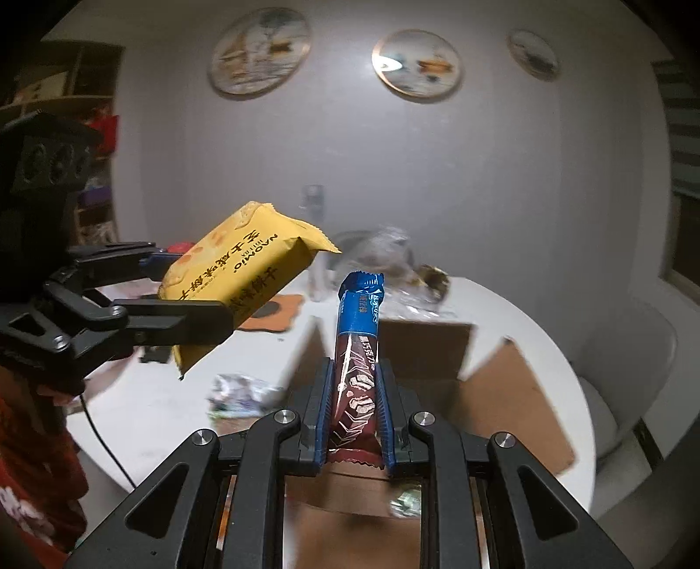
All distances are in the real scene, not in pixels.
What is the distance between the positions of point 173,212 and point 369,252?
142.6 centimetres

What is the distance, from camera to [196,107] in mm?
1069

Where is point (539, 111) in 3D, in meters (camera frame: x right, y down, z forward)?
(0.963, -0.940, 0.841)

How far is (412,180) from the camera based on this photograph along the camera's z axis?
1142 mm

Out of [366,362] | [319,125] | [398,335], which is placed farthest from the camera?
[319,125]

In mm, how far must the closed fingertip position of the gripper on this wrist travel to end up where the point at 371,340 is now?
19

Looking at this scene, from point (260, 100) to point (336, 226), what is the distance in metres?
0.80

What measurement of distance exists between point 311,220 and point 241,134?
3.136ft

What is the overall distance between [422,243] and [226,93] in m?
1.34

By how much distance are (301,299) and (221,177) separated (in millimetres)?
1042

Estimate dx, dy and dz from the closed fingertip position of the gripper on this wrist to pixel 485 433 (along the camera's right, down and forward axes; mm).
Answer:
(118, 81, 60)

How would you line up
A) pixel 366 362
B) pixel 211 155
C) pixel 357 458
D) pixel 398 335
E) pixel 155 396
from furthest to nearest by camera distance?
pixel 211 155 > pixel 155 396 > pixel 398 335 > pixel 366 362 > pixel 357 458

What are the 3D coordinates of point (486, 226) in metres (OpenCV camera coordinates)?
(0.678, -0.350, 1.168)

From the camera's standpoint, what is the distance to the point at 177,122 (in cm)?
111.1

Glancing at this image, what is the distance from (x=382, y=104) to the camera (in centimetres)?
100.1

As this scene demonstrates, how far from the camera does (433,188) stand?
114.2 cm

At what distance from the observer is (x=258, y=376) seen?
0.43 m

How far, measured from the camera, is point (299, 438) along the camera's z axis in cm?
7.3

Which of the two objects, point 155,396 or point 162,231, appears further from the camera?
point 162,231

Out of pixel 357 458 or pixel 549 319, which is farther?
pixel 549 319

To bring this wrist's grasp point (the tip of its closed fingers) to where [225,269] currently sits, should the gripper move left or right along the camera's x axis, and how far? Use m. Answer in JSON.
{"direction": "left", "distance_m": 0.059}

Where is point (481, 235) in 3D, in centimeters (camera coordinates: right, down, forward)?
(65.5, -31.0, 119.0)

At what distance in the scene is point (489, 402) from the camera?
0.21 meters

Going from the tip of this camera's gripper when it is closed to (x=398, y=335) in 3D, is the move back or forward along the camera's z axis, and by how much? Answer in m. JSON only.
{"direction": "forward", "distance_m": 0.129}

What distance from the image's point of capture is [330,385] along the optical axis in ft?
0.33

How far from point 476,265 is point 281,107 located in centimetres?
126.6

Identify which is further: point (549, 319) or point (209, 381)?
point (549, 319)
